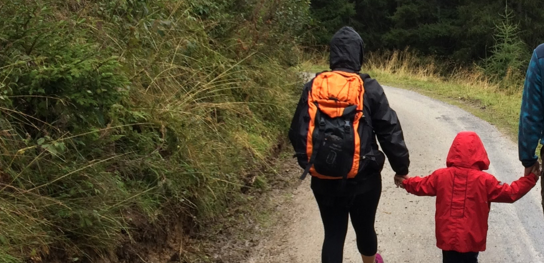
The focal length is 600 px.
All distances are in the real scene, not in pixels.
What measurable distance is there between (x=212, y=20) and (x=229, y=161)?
10.4ft

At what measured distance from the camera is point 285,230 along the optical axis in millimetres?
6161

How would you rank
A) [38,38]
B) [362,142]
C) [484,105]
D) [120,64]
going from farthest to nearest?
1. [484,105]
2. [120,64]
3. [38,38]
4. [362,142]

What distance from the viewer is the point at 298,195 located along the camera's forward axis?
24.0 ft

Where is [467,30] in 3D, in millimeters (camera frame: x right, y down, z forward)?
(9803, -5104, 29846)

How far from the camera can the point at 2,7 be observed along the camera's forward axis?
4959 mm

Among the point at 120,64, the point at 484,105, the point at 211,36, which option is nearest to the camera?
the point at 120,64

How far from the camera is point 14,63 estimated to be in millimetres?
4442

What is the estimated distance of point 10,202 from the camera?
388 cm

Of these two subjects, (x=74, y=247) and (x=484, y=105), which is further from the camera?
(x=484, y=105)

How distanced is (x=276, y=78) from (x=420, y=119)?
140 inches

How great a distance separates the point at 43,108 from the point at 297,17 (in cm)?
859

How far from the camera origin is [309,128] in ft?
12.6

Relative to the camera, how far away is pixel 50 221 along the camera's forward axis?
13.2ft

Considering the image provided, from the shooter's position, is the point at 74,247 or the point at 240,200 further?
the point at 240,200

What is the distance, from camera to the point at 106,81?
470cm

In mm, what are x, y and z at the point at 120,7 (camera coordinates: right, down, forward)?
(-1742, -1433, 7074)

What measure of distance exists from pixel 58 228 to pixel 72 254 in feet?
0.70

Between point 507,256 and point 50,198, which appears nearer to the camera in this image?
point 50,198

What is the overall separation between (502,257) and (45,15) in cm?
442

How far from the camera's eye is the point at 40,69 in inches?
176

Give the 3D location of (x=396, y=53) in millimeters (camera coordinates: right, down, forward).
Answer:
(5558, -3511, 26675)

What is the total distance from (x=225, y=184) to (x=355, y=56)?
2883mm
